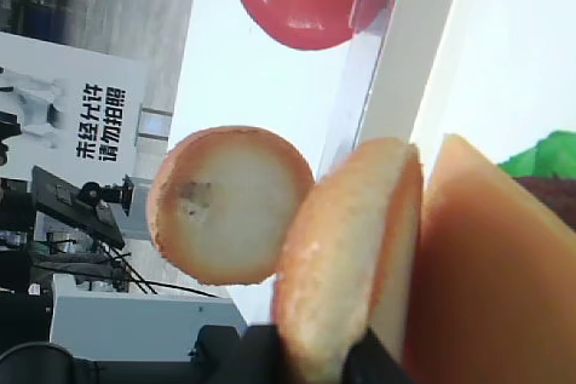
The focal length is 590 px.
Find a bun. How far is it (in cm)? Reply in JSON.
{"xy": [229, 190], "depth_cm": 32.0}
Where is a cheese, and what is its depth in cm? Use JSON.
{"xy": [536, 344], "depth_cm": 12.3}
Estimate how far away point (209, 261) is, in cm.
32.9
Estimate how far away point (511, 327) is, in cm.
12.9
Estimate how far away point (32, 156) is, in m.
2.56
